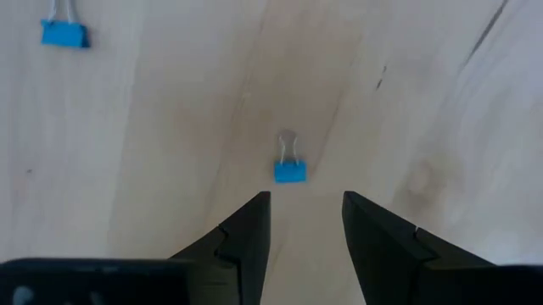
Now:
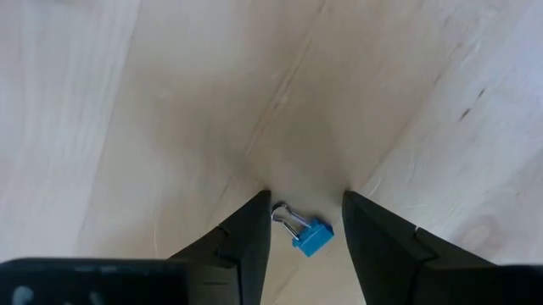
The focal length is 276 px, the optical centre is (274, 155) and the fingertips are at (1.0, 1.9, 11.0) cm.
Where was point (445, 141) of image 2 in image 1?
[370, 106]
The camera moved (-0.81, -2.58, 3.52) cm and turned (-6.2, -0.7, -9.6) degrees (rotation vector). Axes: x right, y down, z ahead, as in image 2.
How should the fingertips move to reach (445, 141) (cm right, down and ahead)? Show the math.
In image 1: (370, 106)
Lens distortion: small
With the camera's turn undone = (370, 106) rotated by (6.2, 0.7, 9.6) degrees = (386, 92)
Disparity in x = 386 - 445 = -59 px
Pixels from centre = 386 - 274 = 112 px
Depth = (focal length * move right - pixels from centre * move ahead) / disparity = (276 * (-0.81) - 112 * 3.52) / (-59) = (-223.56 - 394.24) / (-59) = -617.8 / (-59) = 10.5 cm
Right of the camera = (x - centre x) * depth / focal length = (445 - 274) * 10.5 / 276 = 6.5 cm
Down from the camera = (y - centre y) * depth / focal length = (141 - 155) * 10.5 / 276 = -0.5 cm
From the fingertips = (right, down, depth) - fingertips = (6.5, -0.5, 10.5) - (1.0, 1.9, 11.0) = (5.5, -2.4, -0.5) cm
Would the fingertips close on that exact spot? no
